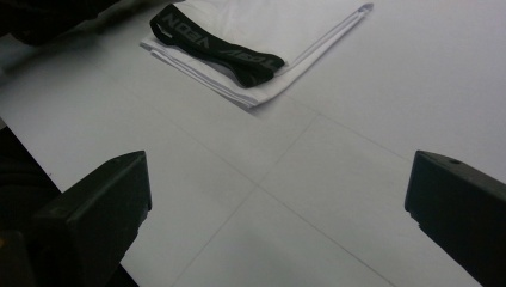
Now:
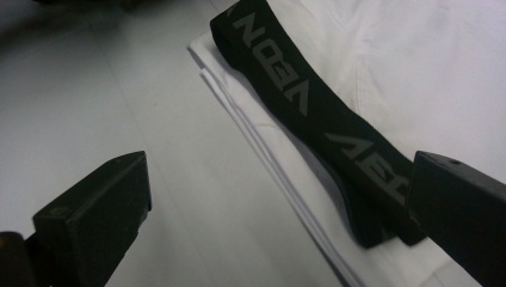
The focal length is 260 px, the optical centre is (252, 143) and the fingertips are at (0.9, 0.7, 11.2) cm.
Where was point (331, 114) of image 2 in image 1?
[220, 45]
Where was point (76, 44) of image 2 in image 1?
[69, 58]
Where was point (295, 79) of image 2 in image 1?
[200, 37]
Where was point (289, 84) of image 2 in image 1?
[197, 39]
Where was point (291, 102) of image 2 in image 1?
[200, 45]
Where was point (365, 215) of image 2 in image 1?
[243, 74]
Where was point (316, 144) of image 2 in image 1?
[215, 56]
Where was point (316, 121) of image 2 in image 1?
[213, 48]
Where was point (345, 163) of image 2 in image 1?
[230, 57]
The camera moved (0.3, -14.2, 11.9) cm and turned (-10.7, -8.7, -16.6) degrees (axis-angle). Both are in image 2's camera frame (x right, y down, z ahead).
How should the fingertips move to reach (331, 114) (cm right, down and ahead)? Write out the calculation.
Same point in image 1: (220, 45)
Lens distortion: small
With the camera's turn undone = (220, 45) rotated by (10.7, 8.7, 16.6) degrees = (298, -15)
Disparity in y = -15 - 114 = -129 px
Pixels from centre = -15 - 143 = -158 px
Depth = (focal length * move down - pixels from centre * move ahead) / disparity = (260 * (-14.2) - (-158) * 11.9) / (-129) = (-3692 - (-1880.2)) / (-129) = -1811.8 / (-129) = 14.0 cm
Right of the camera = (x - centre x) * depth / focal length = (331 - 252) * 14.0 / 260 = 4.3 cm
Down from the camera = (y - centre y) * depth / focal length = (114 - 143) * 14.0 / 260 = -1.6 cm
Offset = (right, down, depth) - fingertips = (4.3, -1.6, 14.0) - (0.9, 0.7, 11.2) = (3.4, -2.3, 2.8) cm
Between the fingers? no
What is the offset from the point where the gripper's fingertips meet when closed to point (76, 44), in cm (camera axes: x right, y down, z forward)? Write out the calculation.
Same point in image 1: (69, 58)
Lens distortion: small
With the camera's turn undone = (69, 58) rotated by (10.7, 8.7, 16.6) degrees = (146, -35)
Disparity in y = -35 - 44 = -79 px
Pixels from centre = -35 - 143 = -178 px
Depth = (focal length * move down - pixels from centre * move ahead) / disparity = (260 * (-14.2) - (-178) * 11.9) / (-79) = (-3692 - (-2118.2)) / (-79) = -1573.8 / (-79) = 19.9 cm
Right of the camera = (x - centre x) * depth / focal length = (76 - 252) * 19.9 / 260 = -13.5 cm
Down from the camera = (y - centre y) * depth / focal length = (44 - 143) * 19.9 / 260 = -7.6 cm
Offset = (right, down, depth) - fingertips = (-13.5, -7.6, 19.9) - (0.9, 0.7, 11.2) = (-14.4, -8.3, 8.7) cm
Between the fingers? no
